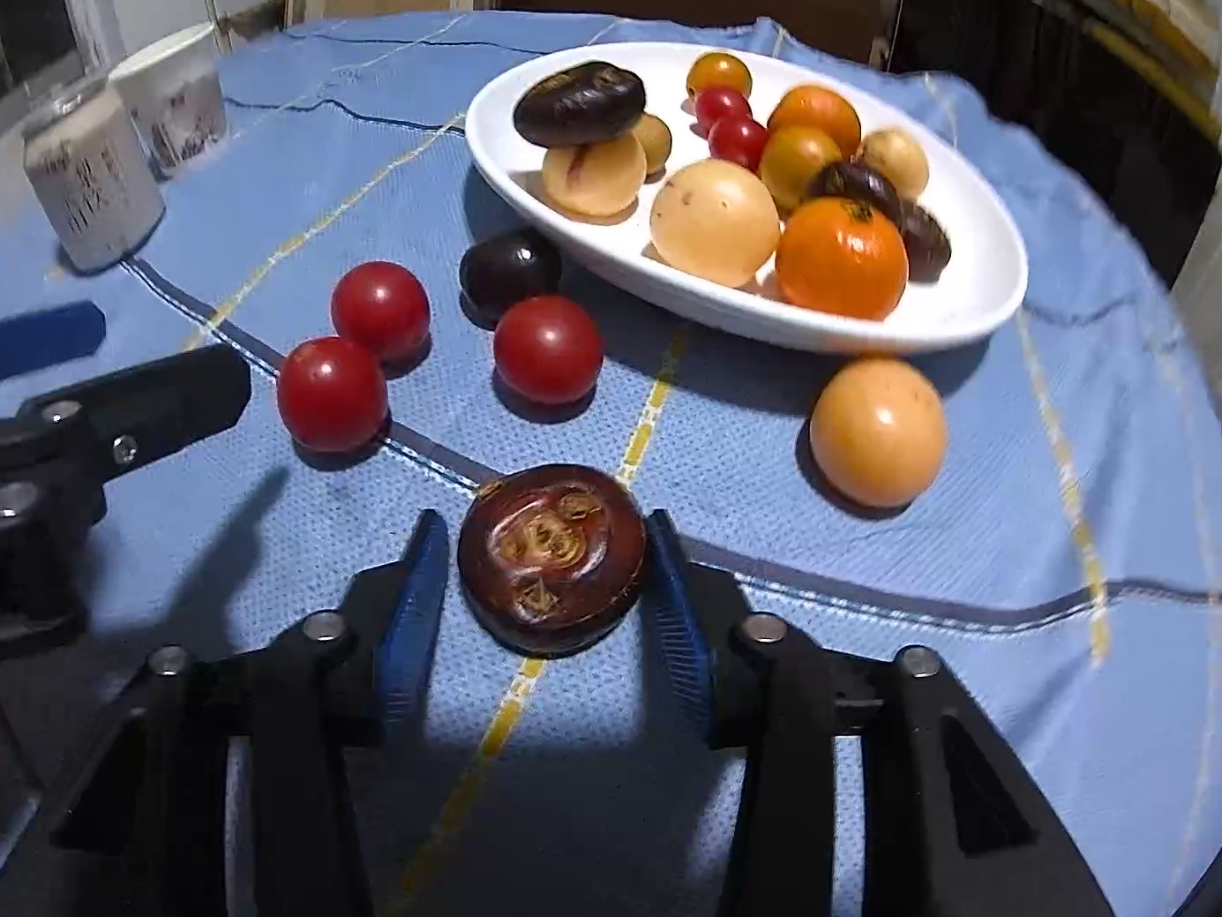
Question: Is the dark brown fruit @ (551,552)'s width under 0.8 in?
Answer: No

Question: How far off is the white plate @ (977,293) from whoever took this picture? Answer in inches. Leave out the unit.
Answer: 6.4

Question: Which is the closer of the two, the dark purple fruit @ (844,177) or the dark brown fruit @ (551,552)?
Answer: dark brown fruit

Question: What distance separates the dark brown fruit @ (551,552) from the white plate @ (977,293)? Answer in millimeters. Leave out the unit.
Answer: 191

